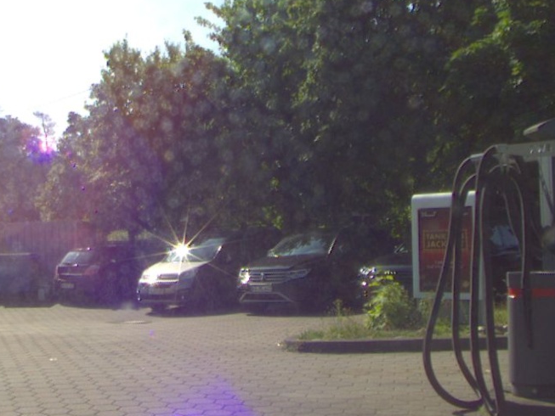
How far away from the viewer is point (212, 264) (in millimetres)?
18801

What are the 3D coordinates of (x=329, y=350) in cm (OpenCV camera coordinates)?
(57, 162, 1017)

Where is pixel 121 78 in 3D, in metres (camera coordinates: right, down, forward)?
(-4.65, -3.73, 24.65)

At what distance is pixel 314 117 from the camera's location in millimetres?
20156

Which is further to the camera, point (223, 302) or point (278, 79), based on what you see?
point (278, 79)

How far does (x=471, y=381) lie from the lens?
289 inches

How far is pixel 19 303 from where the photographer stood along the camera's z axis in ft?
71.2

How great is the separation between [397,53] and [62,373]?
11768 millimetres

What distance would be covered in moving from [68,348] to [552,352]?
6274 millimetres

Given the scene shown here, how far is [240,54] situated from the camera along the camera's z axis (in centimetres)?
2325

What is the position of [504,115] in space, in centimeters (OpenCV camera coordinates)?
(386, -157, 1596)

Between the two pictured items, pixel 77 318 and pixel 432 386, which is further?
pixel 77 318

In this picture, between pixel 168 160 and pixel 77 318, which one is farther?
pixel 168 160

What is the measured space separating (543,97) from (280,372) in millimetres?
8443

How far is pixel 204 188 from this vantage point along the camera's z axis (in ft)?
75.7

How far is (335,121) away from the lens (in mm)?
18862

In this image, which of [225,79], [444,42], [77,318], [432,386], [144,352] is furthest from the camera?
[225,79]

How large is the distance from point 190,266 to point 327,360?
29.8 feet

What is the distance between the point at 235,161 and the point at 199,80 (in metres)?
2.97

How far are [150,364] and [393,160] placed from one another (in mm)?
13020

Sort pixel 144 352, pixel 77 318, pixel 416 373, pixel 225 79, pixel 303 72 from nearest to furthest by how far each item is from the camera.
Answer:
pixel 416 373 → pixel 144 352 → pixel 77 318 → pixel 303 72 → pixel 225 79

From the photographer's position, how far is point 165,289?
59.1 feet

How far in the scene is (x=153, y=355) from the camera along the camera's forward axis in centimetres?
1010
